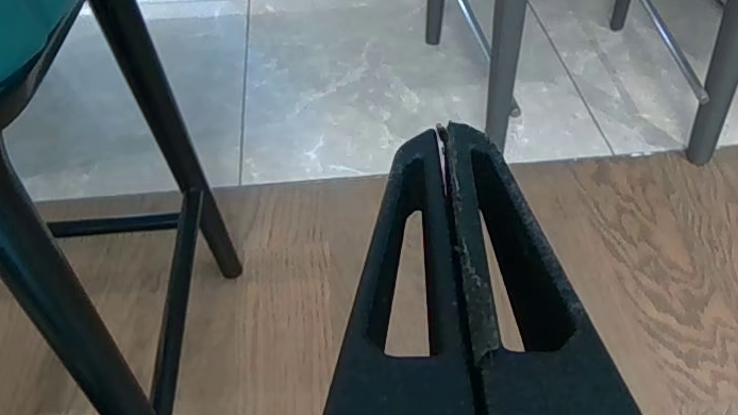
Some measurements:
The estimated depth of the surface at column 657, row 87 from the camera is 128 cm.
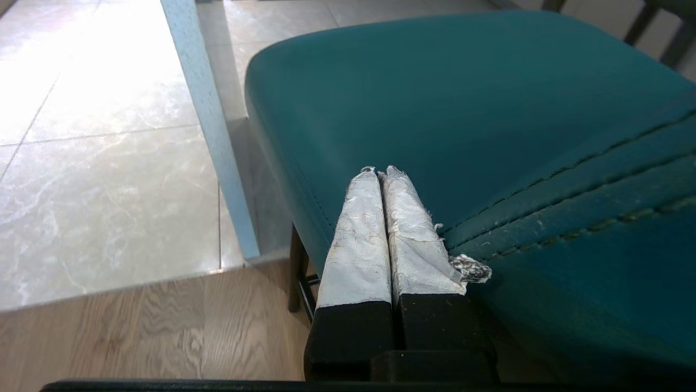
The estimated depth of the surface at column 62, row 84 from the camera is 139 cm.
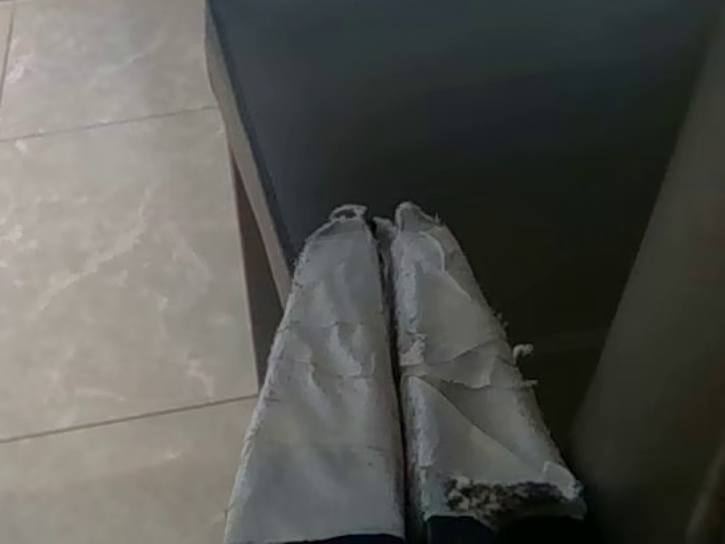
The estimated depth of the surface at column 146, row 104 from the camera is 144 cm.
